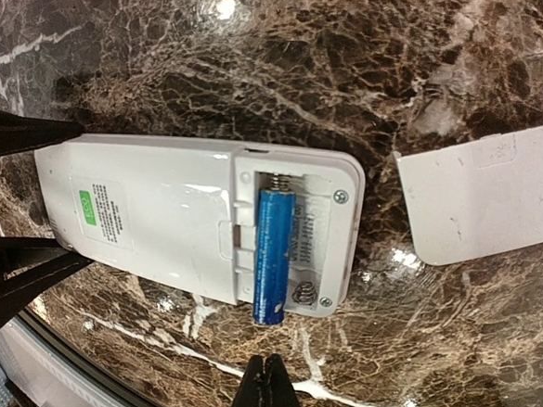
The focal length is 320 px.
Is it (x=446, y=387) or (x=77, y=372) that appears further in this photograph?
(x=77, y=372)

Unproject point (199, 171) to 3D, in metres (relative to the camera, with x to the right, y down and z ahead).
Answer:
(-0.021, -0.009, 0.090)

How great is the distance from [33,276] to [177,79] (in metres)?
0.106

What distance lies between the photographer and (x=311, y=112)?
0.297 feet

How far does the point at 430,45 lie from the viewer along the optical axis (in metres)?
0.072

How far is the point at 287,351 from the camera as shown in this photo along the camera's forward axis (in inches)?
5.22

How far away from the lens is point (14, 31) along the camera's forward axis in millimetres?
114

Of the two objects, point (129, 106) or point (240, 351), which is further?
point (240, 351)

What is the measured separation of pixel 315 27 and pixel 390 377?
0.461 feet

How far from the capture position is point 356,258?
0.104m

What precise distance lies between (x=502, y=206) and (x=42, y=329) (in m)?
0.352

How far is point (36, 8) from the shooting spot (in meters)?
0.105

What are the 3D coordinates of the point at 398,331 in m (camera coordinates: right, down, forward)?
(0.050, 0.050, 0.110)

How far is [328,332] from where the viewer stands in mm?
121

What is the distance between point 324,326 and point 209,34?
0.115 metres

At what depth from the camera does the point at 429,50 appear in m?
0.073

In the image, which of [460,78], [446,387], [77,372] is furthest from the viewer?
[77,372]

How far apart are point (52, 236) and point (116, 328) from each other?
70 millimetres

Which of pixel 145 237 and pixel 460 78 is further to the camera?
pixel 145 237

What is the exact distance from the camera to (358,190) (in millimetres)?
84

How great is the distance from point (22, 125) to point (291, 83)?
0.104 m

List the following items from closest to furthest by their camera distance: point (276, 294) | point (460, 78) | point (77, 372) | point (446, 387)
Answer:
1. point (460, 78)
2. point (276, 294)
3. point (446, 387)
4. point (77, 372)

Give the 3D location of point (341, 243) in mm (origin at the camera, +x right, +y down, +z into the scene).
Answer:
(20, 11, 88)
